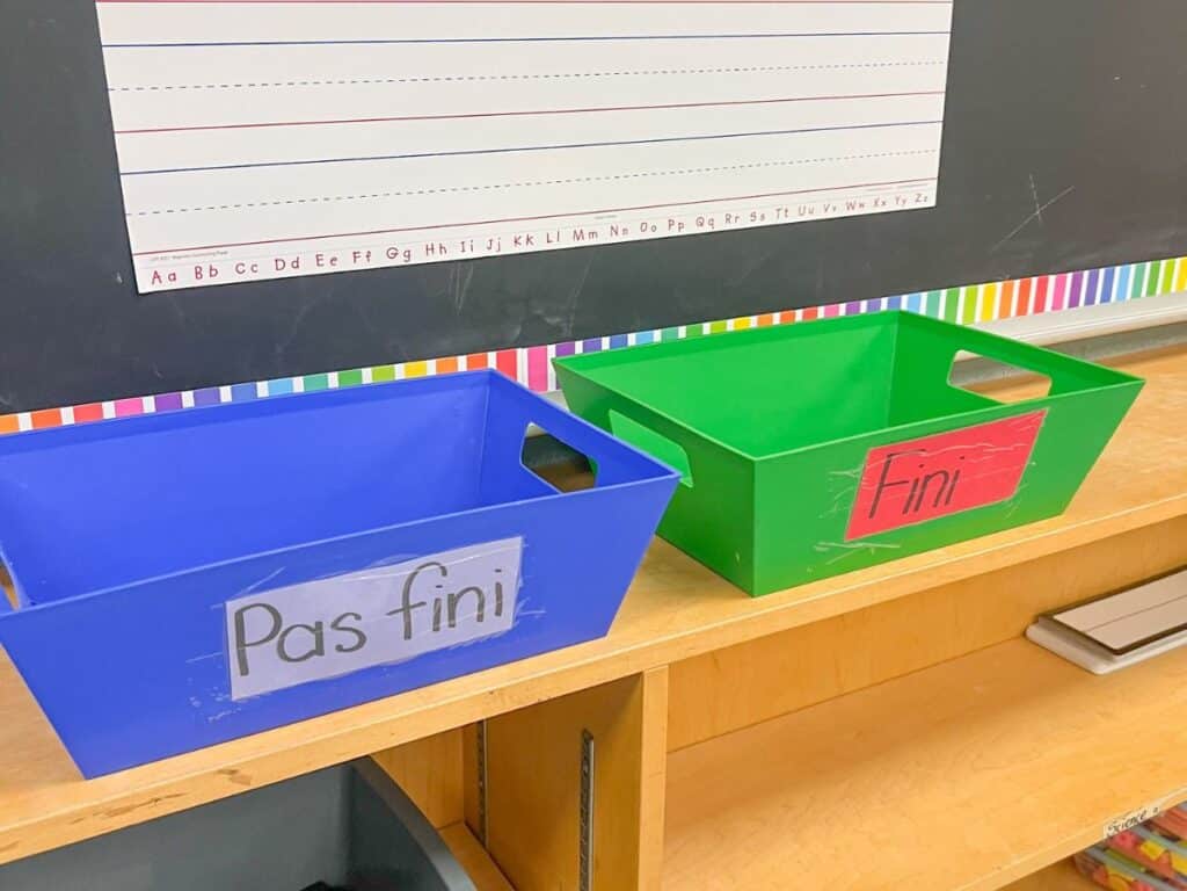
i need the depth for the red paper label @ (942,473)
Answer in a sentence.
From the viewpoint of this photo, the red paper label @ (942,473) is 113.9 cm away.
